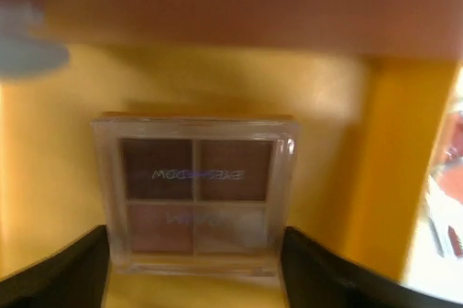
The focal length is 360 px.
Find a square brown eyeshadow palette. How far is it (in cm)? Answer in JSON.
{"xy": [196, 187], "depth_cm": 13.0}
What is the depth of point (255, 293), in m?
0.178
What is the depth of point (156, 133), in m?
0.122
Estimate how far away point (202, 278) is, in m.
0.181
